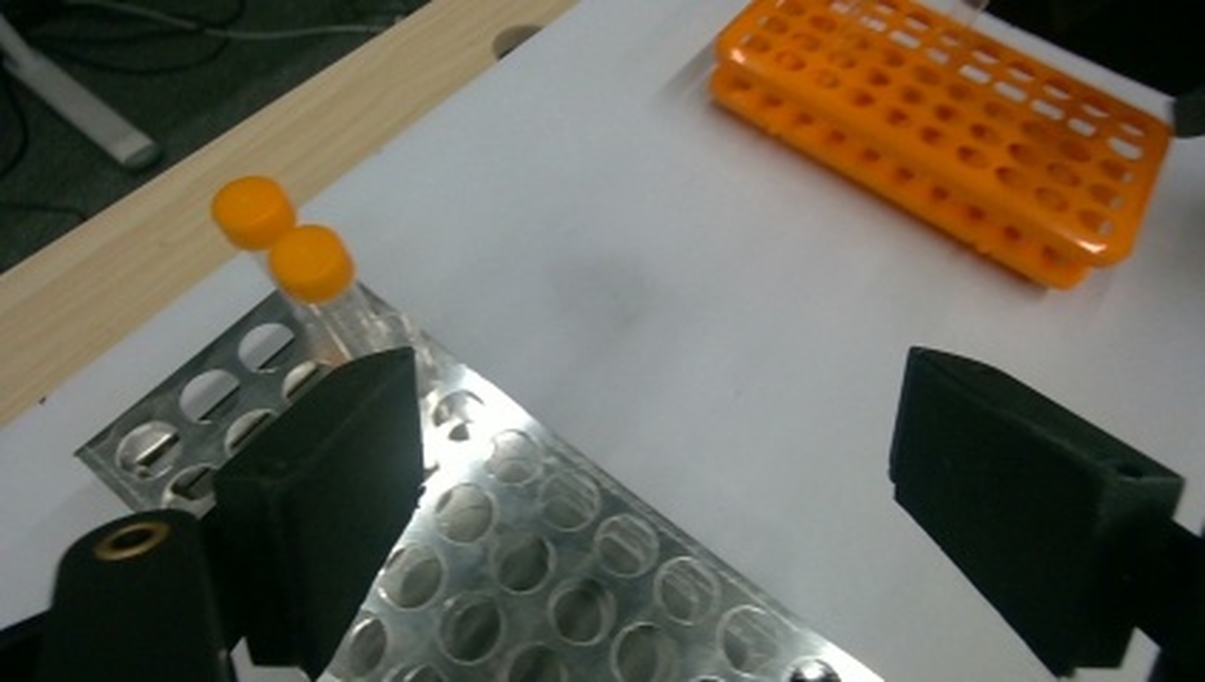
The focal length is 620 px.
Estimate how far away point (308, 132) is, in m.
0.39
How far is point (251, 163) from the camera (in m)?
0.37
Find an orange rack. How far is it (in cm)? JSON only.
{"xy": [964, 129], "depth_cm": 33.5}
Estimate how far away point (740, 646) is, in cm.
18.6
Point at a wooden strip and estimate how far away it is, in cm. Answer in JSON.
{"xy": [115, 271], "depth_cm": 32.9}
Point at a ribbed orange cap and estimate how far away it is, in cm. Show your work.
Pixel: (254, 211)
Edge pixels: (223, 231), (282, 192)
Size in pixels = √((282 − 223)² + (231 − 192)²) = 71 px
Physical size ≈ 2.0 cm
Depth = focal length × physical size ÷ size in pixels = 620 × 2.0 ÷ 71 = 17.5 cm
